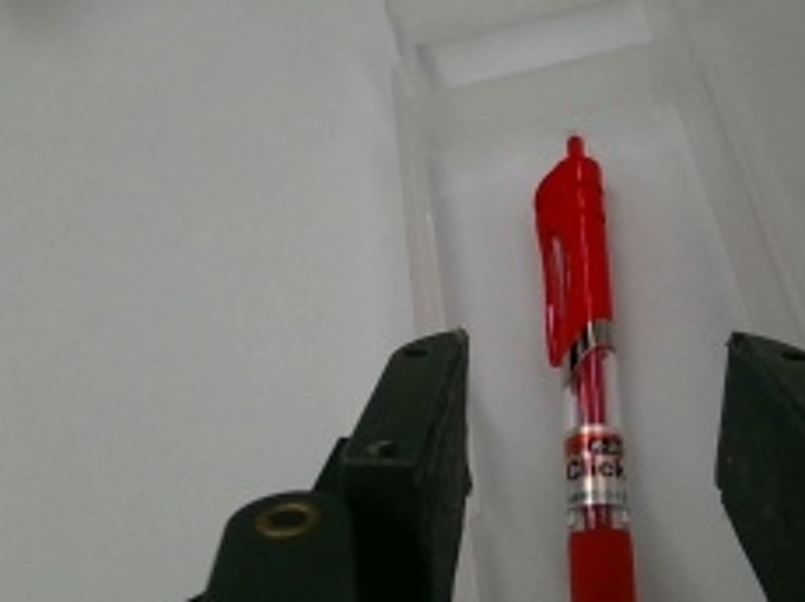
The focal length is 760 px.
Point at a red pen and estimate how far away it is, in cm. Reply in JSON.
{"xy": [568, 190], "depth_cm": 17.3}
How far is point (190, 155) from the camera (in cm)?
21.4
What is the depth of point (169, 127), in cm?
22.1
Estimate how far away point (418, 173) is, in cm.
19.8
